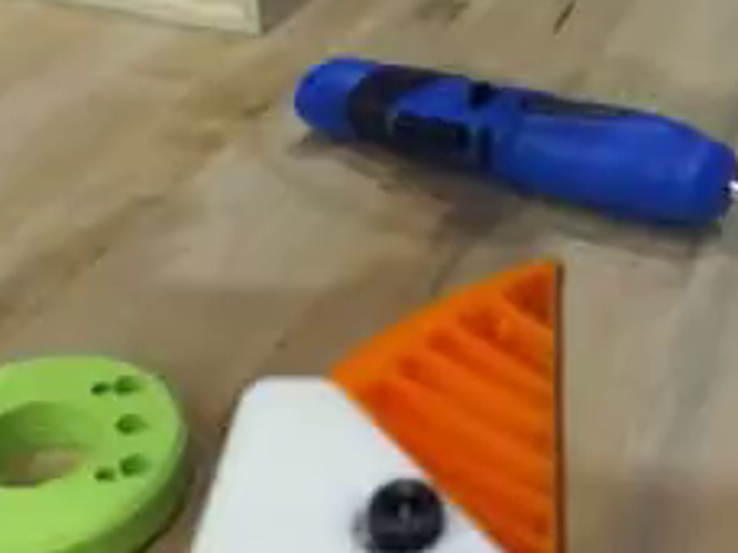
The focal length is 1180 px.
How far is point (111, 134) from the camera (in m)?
0.555
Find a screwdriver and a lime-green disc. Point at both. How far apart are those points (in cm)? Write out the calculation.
Screwdriver: at (613, 160), depth ≈ 48.6 cm
Lime-green disc: at (30, 467), depth ≈ 37.4 cm
Difference in the image plane ≈ 21.7 cm
Depth difference = 48.6 - 37.4 = 11.2 cm
Straight-line distance = sqrt(difference in the image plane^2 + depth difference^2) = sqrt(21.7^2 + 11.2^2) = 24.4 cm
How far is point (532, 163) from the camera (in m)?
0.500
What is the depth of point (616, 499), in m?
0.376
